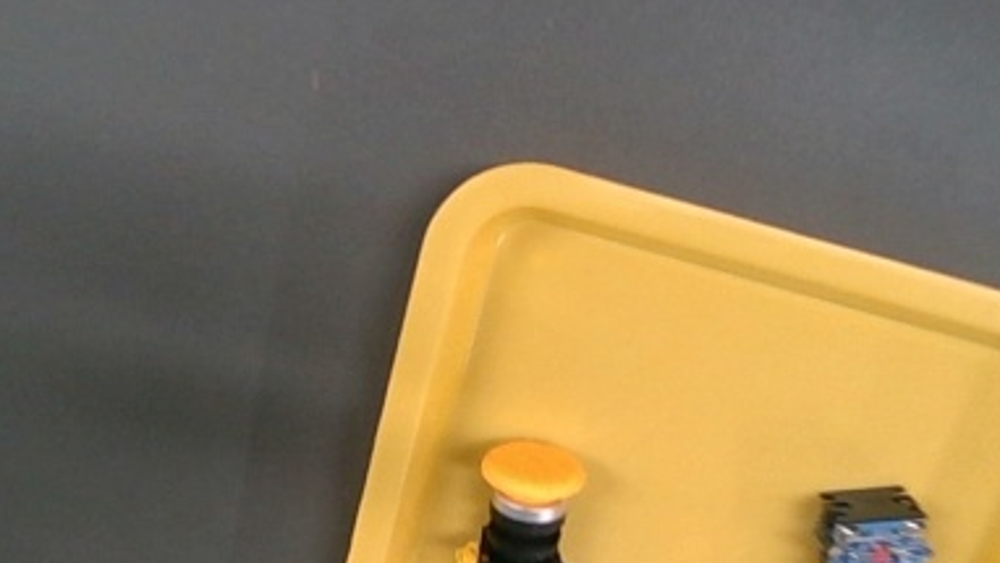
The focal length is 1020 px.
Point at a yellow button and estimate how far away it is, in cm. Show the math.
Pixel: (537, 475)
Edge pixels: (482, 473), (585, 473)
Size in the image = 585 − 482 = 103 px
True size ≈ 3.8 cm
Depth = focal length × true size ÷ size in the image = 1020 × 3.8 ÷ 103 = 37.6 cm
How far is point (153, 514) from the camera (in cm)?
42.4
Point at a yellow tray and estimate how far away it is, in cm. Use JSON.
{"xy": [729, 365], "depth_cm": 38.1}
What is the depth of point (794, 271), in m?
0.344
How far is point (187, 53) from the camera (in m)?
0.358
